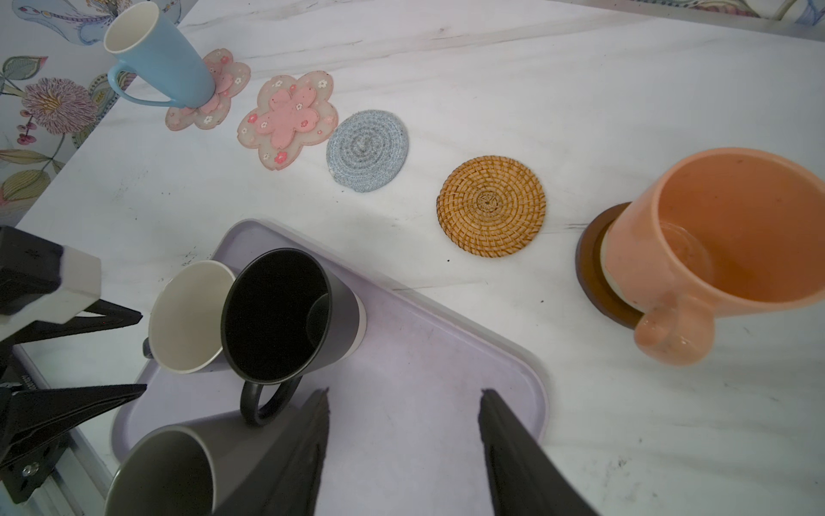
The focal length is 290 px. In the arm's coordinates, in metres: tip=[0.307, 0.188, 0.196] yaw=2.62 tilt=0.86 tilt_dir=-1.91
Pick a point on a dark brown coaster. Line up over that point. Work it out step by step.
Dark brown coaster: pixel (591, 268)
Where the gripper would land: (445, 385)
Gap right in the image ≈ 0.134 m
Gap up in the image ≈ 0.092 m
Image right, in the arm's axes = (cos(yaw), sin(yaw)) = (cos(2.62), sin(2.62)) = (-0.867, 0.498)
Image up, in the arm's axes = (-sin(yaw), cos(yaw)) = (-0.498, -0.867)
Move = gap right × image right + gap up × image up = 0.134 × (-0.867, 0.498) + 0.092 × (-0.498, -0.867) = (-0.162, -0.013) m
Target = tip + move = (0.307, 0.188) + (-0.162, -0.013) = (0.145, 0.175) m
Distance to move = √((-0.162)² + (-0.013)²) = 0.163 m
Lined up to begin with (within 0.02 m)? 0.163 ≥ 0.02, so no
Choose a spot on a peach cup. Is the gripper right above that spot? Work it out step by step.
Peach cup: pixel (722, 250)
Where the gripper would land: (445, 385)
Gap right in the image ≈ 0.215 m
Gap up in the image ≈ 0.094 m
Image right, in the arm's axes = (cos(yaw), sin(yaw)) = (cos(2.62), sin(2.62)) = (-0.867, 0.498)
Image up, in the arm's axes = (-sin(yaw), cos(yaw)) = (-0.498, -0.867)
Move = gap right × image right + gap up × image up = 0.215 × (-0.867, 0.498) + 0.094 × (-0.498, -0.867) = (-0.233, 0.026) m
Target = tip + move = (0.307, 0.188) + (-0.233, 0.026) = (0.074, 0.214) m
Distance to move = √((-0.233)² + 0.026²) = 0.234 m
Lined up (within 0.02 m)? 0.234 ≥ 0.02, so no
